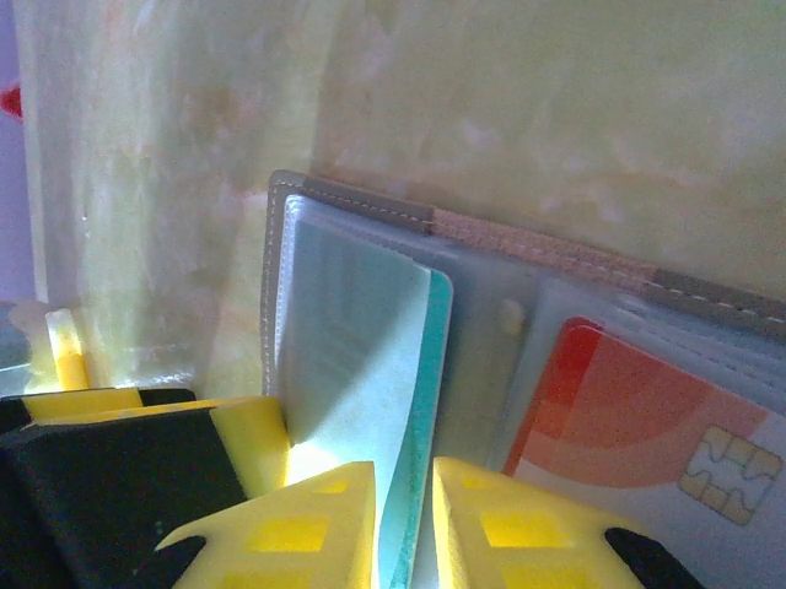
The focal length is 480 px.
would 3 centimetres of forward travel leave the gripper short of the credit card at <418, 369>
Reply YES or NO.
NO
